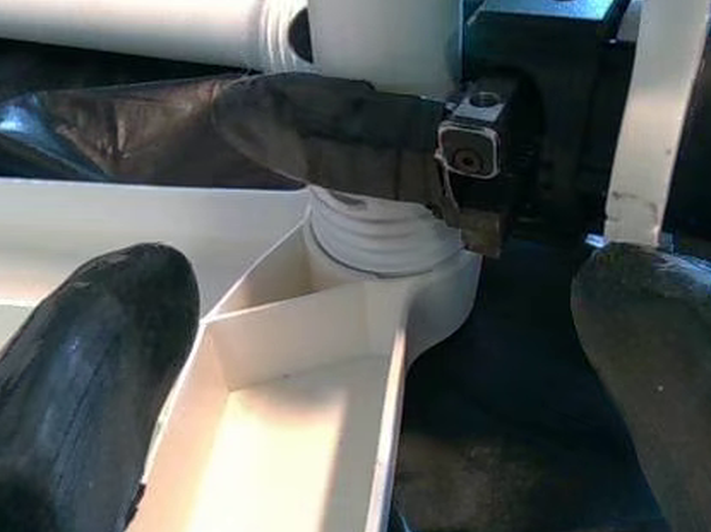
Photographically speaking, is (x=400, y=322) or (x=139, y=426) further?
(x=400, y=322)

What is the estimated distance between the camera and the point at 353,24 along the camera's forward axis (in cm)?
14.4

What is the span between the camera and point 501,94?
0.424 ft

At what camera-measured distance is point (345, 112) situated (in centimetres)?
14.6

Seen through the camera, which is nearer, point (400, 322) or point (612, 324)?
point (612, 324)

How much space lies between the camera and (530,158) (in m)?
0.139

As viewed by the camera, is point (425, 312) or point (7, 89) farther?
point (7, 89)

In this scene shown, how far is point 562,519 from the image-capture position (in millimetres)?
158

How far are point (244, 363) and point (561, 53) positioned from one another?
10.4cm

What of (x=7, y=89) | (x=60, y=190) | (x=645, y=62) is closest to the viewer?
(x=645, y=62)

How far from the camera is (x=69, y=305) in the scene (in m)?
0.073

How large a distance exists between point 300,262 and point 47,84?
16.3 cm

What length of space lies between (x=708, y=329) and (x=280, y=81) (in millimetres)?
108

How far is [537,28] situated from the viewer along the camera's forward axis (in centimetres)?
13.1

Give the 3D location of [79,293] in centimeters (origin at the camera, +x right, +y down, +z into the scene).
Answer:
(-3.0, 0.3, 7.6)

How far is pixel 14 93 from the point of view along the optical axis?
27.7cm

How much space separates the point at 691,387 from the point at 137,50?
10.35 inches

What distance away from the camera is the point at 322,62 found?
156 mm

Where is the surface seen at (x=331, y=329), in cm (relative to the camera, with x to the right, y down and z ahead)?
(-0.6, 1.6, 17.7)

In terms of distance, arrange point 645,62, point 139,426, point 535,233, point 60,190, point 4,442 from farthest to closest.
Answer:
point 60,190 > point 535,233 > point 645,62 > point 139,426 > point 4,442

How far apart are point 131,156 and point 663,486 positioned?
214 millimetres

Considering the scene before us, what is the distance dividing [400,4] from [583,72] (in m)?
0.039

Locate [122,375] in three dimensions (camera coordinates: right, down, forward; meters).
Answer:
(-0.025, 0.012, 0.075)
